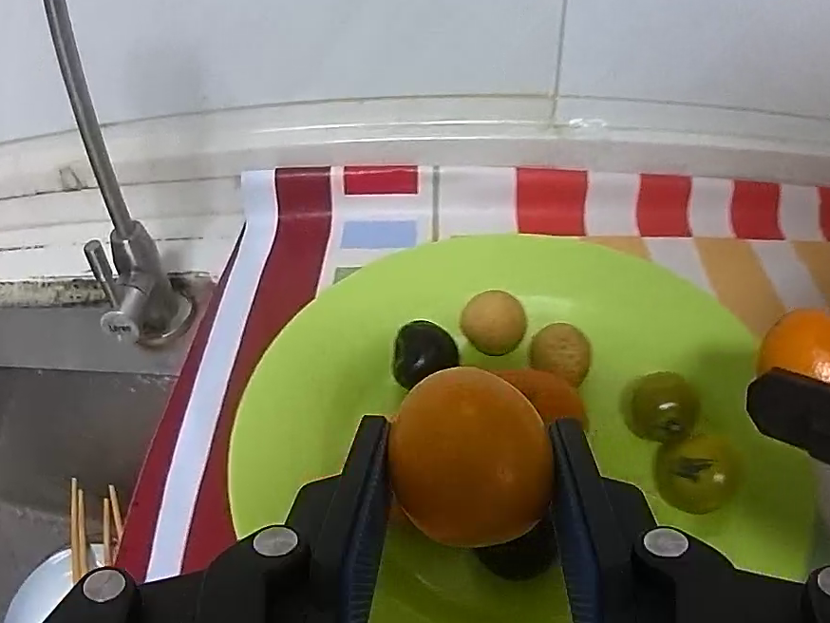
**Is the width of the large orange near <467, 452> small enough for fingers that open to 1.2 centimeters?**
no

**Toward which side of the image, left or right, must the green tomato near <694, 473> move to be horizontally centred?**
left

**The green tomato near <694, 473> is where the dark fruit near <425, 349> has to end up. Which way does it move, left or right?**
right

